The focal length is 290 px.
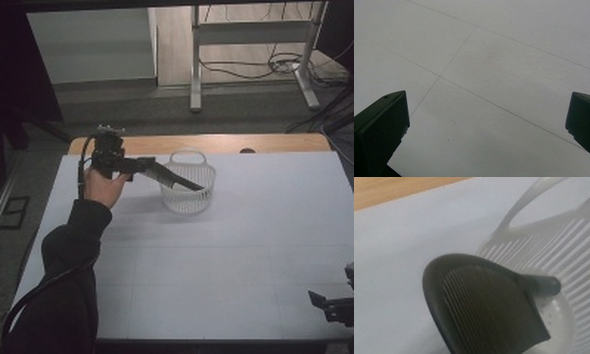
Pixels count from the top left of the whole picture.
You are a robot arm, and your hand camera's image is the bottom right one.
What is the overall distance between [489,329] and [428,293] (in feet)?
0.102

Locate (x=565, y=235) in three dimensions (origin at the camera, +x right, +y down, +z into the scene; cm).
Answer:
(7.6, -2.4, 24.9)

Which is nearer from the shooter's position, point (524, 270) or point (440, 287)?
point (440, 287)

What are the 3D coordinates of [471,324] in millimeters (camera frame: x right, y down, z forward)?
(0, 21, 102)

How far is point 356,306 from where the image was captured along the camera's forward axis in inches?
8.54

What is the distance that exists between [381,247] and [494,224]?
0.129m

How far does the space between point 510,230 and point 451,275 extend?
8.1 cm

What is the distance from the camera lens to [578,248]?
0.836ft

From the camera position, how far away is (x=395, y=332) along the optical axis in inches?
8.60

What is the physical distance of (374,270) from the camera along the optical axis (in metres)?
0.240

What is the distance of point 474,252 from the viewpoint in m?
0.289

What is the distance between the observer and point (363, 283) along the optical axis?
0.753 ft

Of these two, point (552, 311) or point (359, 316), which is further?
point (552, 311)

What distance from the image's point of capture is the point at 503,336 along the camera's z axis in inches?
4.70

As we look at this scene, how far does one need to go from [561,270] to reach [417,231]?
0.457 ft

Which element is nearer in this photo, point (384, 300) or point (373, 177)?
point (384, 300)

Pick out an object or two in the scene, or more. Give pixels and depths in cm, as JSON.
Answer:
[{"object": "dark slotted spatula", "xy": [487, 317], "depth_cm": 11.6}, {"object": "white basket", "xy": [575, 251], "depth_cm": 25.6}]

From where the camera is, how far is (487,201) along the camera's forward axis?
13.18 inches
